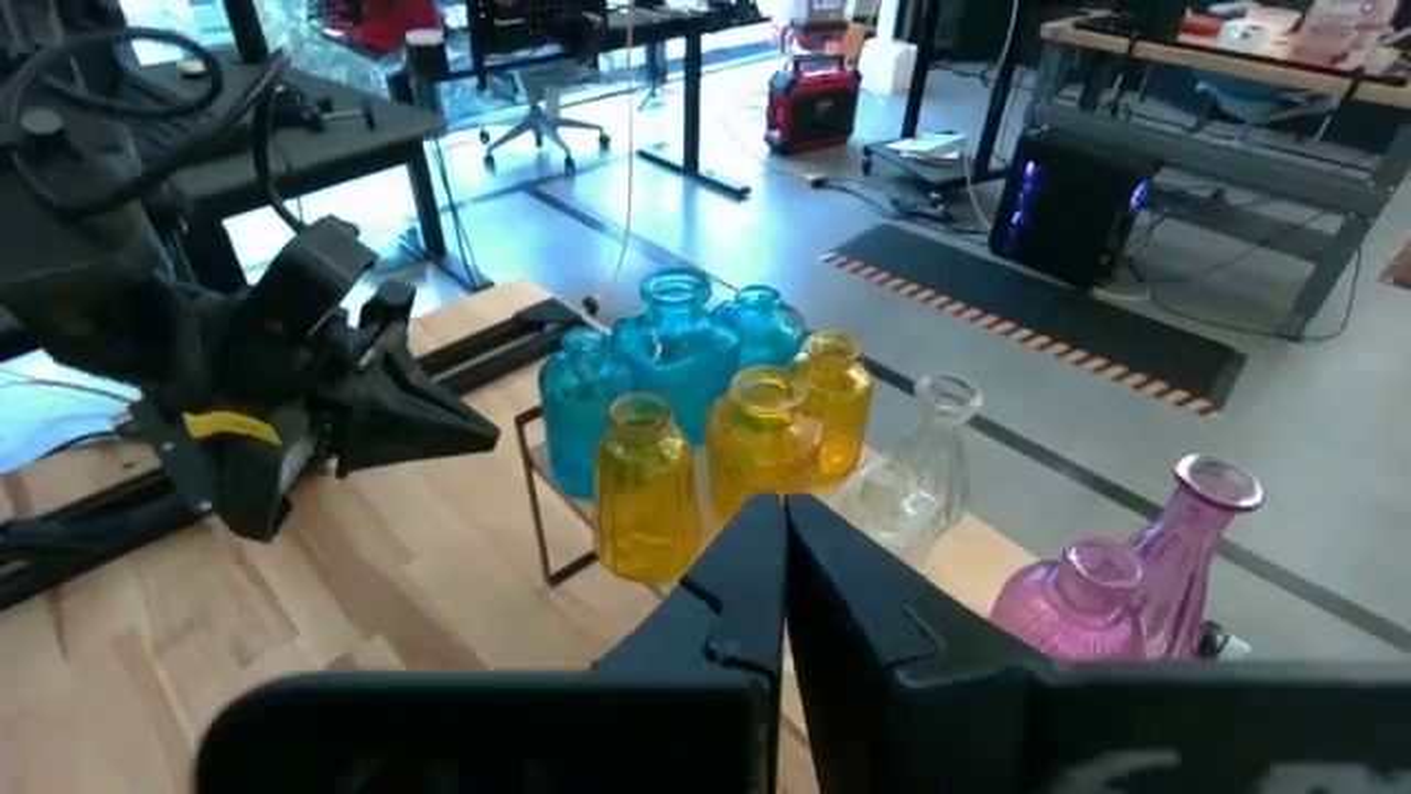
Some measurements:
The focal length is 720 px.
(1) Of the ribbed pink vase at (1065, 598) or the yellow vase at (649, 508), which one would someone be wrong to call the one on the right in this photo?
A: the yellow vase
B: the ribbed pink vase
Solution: A
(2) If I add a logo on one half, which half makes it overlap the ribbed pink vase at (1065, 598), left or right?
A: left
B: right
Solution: B
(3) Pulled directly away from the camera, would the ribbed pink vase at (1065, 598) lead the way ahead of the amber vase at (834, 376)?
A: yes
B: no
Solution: B
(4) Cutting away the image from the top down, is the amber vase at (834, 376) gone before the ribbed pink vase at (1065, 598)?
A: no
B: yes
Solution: B
